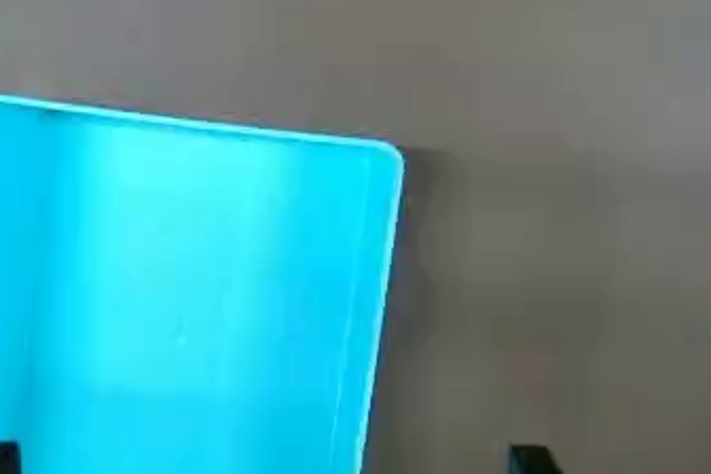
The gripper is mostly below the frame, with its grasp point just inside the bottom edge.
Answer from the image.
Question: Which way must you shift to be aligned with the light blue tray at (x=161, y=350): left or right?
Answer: Left

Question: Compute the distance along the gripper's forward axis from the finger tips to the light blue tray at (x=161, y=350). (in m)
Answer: 0.396 m

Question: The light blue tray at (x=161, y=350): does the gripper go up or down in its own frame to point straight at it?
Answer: Down

